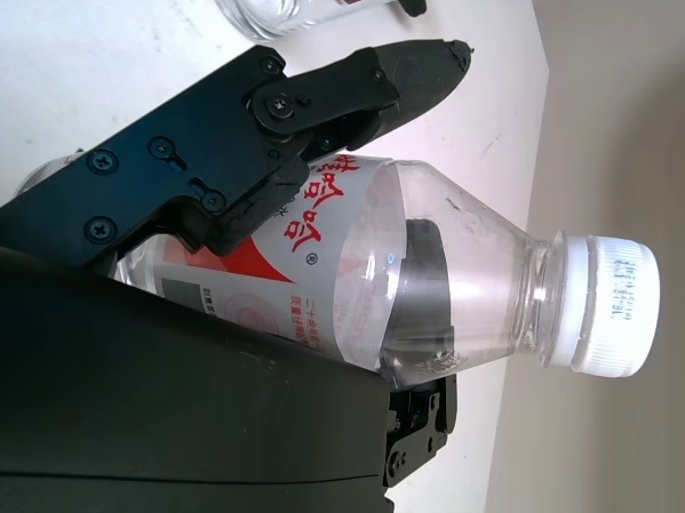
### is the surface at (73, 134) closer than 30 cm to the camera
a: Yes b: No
a

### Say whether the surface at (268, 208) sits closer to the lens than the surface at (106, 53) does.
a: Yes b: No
a

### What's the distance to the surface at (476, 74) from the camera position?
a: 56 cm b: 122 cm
a

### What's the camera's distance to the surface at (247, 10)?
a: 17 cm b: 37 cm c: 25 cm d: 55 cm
c

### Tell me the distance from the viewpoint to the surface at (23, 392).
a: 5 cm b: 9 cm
a

